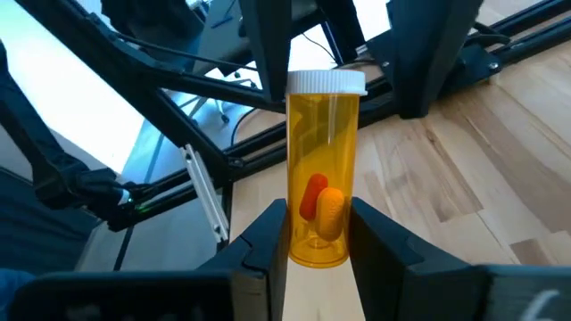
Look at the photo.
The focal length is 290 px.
est. length of the orange pill bottle near [324, 90]	0.063 m
spatial distance the white cap near [308, 81] to the orange pill bottle near [324, 90]	0.006 m
the white cap near [308, 81] max extent	0.025 m
the orange pill bottle near [324, 90] span across	0.022 m
the orange pill bottle near [324, 90] camera distance	0.088 m
